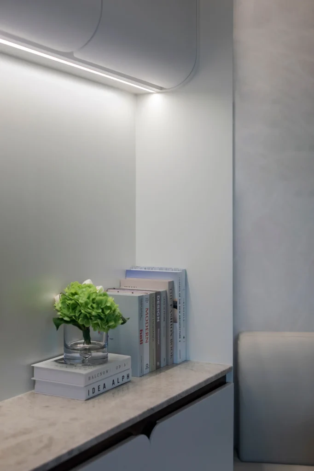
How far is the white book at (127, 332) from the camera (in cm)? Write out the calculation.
Edge pixels: (132, 293), (132, 375)
Real size: about 23.4 cm
Apparent size = 375 - 293 = 82 px
Focal length: about 510 px
Distance from the camera = focal length * real size / apparent size = 510 * 23.4 / 82 = 145.5 cm
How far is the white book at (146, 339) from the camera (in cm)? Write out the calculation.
Edge pixels: (146, 294), (146, 373)
Real size: about 23.0 cm
Apparent size = 373 - 294 = 79 px
Distance from the camera = focal length * real size / apparent size = 510 * 23.0 / 79 = 148.5 cm
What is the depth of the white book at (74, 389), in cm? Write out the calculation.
Edge pixels: (34, 389), (130, 380)
Real size: about 24.1 cm
Apparent size = sqrt((130 - 34)^2 + (389 - 380)^2) = 96 px
Distance from the camera = focal length * real size / apparent size = 510 * 24.1 / 96 = 128.0 cm
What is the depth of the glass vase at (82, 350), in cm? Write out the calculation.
Edge pixels: (63, 344), (107, 344)
Real size: about 11.5 cm
Apparent size = 107 - 63 = 44 px
Distance from the camera = focal length * real size / apparent size = 510 * 11.5 / 44 = 133.3 cm
